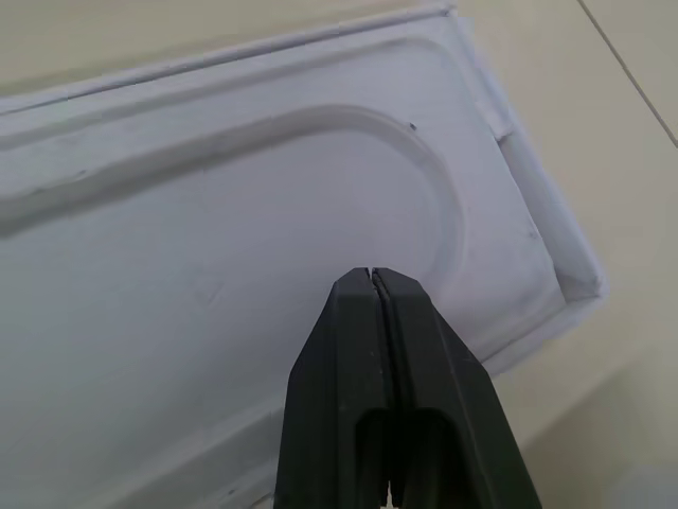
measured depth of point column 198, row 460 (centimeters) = 8.1
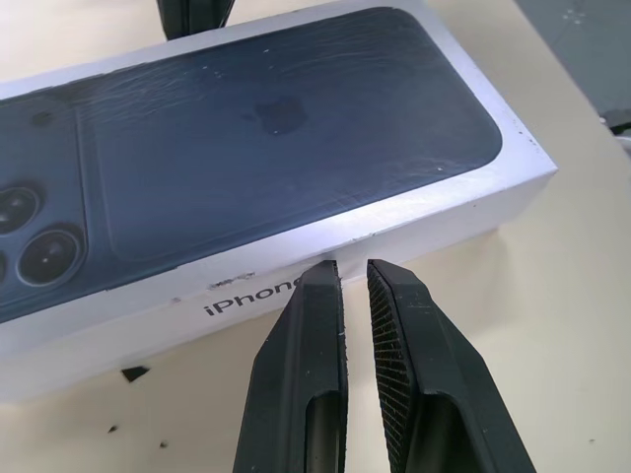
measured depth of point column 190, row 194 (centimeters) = 10.5
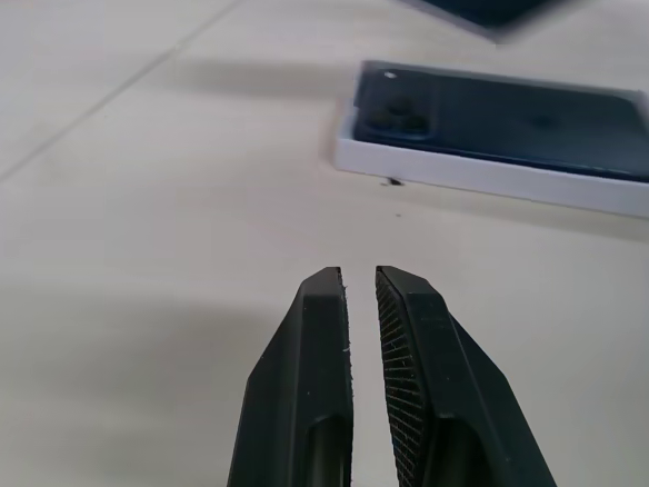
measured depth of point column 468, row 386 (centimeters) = 6.3
